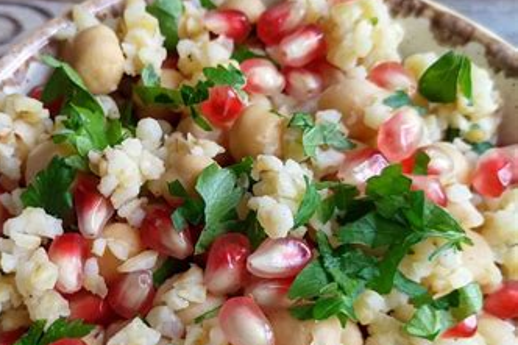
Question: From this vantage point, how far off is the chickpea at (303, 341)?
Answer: About 19.7 cm.

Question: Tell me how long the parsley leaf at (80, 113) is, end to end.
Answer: About 1.8 cm.

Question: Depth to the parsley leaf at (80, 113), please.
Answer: About 21.8 cm.

